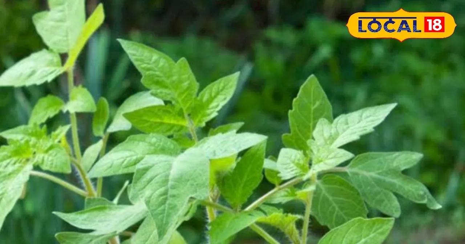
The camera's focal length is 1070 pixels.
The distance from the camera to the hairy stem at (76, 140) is 75 cm.
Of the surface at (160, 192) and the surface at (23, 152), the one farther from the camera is the surface at (23, 152).
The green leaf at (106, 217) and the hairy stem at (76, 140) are 9 cm apart.
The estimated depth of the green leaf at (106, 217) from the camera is 67 cm.
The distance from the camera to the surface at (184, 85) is 69 cm.
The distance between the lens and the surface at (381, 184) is 69 cm.
